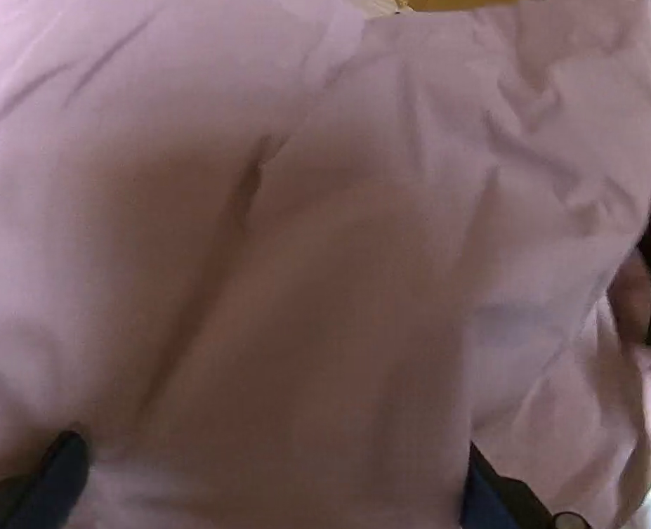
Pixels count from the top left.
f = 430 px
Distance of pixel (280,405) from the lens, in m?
0.099 m
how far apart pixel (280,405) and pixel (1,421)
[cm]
7.6 cm
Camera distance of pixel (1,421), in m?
0.085 m
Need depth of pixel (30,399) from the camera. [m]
0.090 m
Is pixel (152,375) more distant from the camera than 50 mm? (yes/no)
Yes
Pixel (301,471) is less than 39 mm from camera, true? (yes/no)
No
